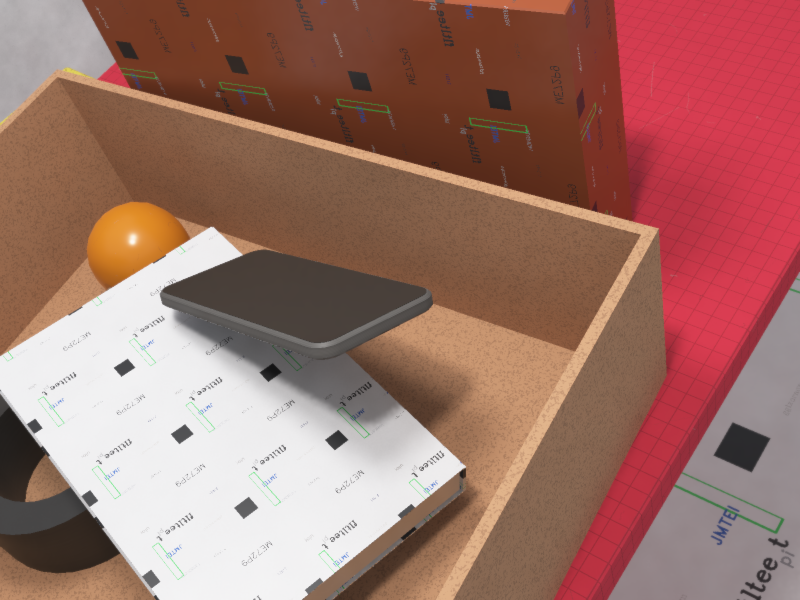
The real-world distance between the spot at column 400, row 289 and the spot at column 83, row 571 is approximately 24.0 centimeters.
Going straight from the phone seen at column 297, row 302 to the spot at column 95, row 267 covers 19.8 centimeters.
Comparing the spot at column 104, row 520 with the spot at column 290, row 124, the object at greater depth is the spot at column 290, row 124.
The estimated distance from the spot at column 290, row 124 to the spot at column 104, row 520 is 24.2 centimeters.
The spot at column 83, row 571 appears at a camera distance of 56.8 centimeters.
